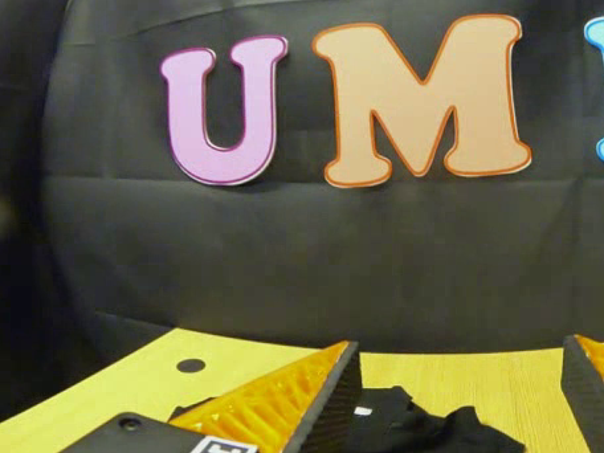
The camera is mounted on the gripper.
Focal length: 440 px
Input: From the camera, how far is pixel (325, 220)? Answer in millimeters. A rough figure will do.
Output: Around 753 mm.
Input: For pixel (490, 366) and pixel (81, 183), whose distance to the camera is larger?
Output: Pixel (81, 183).
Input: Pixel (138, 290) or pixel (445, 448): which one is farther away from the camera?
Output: Pixel (138, 290).
